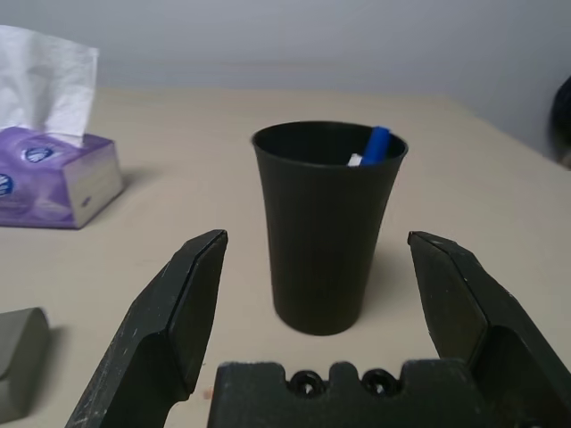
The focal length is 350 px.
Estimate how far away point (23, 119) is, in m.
0.328
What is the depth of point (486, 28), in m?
1.236
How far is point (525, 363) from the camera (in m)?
0.070
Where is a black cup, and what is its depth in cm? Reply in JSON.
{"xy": [326, 204], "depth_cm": 16.6}
